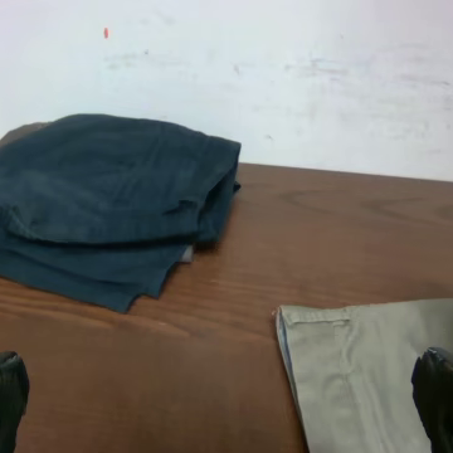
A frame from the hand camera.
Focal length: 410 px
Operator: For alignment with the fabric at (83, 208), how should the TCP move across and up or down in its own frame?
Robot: You'd move 132 millimeters left and 83 millimeters down.
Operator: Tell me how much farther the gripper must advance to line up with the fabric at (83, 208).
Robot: 287 millimeters or so.
